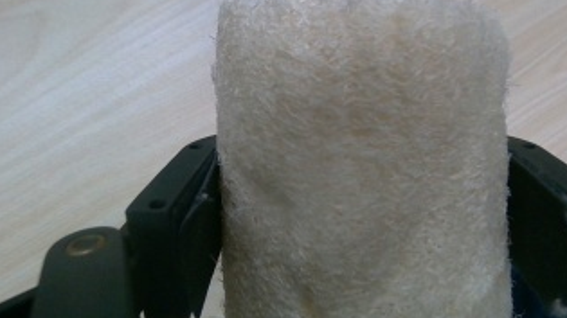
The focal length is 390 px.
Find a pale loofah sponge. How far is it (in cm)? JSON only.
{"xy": [360, 74], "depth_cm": 6.5}
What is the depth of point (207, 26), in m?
0.22
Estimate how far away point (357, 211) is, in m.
0.07
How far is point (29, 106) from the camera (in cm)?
20.3
